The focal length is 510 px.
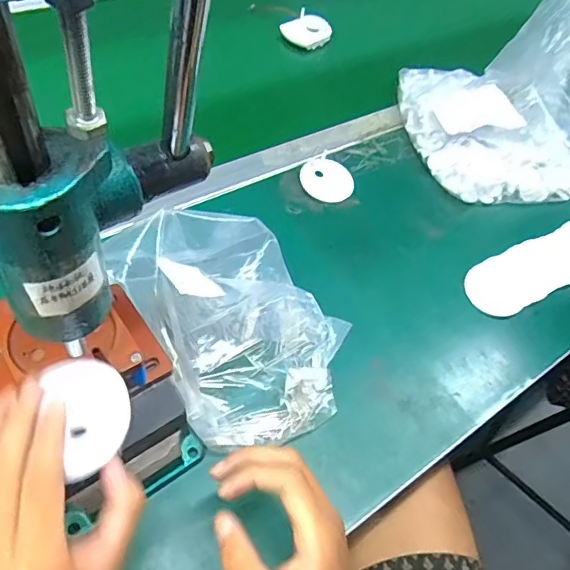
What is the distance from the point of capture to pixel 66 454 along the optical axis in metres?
0.266

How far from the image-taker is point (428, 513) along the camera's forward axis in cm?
57.4

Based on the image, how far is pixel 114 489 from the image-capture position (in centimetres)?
27.8

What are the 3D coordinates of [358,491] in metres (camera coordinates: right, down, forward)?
(0.058, 0.164, 0.407)

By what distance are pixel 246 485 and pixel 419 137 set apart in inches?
20.31

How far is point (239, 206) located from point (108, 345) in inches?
10.24

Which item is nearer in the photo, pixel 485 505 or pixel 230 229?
pixel 230 229

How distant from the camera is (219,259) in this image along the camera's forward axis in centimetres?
49.7

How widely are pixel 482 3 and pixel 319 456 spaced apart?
1384 mm

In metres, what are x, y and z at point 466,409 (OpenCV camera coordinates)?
(0.164, 0.113, 0.464)

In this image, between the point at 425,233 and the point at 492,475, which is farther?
the point at 492,475

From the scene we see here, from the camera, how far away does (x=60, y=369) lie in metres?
0.295

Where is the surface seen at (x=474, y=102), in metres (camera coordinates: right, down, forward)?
(0.246, -0.237, 0.668)

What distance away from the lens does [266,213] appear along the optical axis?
1.822 ft

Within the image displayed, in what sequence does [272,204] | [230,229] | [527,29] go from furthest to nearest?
[527,29] → [272,204] → [230,229]

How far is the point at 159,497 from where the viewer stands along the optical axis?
379 millimetres

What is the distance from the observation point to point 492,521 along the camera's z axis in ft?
3.935

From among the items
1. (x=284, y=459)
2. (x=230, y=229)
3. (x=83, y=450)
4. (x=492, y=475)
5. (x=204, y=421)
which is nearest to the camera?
(x=83, y=450)

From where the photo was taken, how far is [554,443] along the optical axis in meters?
1.295

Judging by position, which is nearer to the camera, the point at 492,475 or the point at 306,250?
the point at 306,250

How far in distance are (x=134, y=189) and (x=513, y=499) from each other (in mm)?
1216

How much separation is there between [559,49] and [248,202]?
41.8 cm

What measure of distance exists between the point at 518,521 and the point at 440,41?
127.8 centimetres
